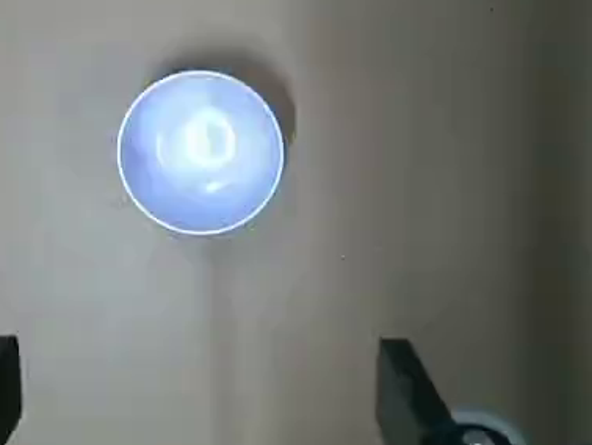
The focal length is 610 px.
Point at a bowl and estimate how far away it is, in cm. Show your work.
Location: (198, 141)
Endpoints: (118, 152), (284, 152)
Span in the image = 284 − 118 = 166 px
Real span ≈ 13.9 cm
Depth = focal length × real span ÷ span in the image = 610 × 13.9 ÷ 166 = 51.1 cm
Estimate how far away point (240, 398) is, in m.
0.590
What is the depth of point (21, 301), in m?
0.577
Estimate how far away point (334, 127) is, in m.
0.541
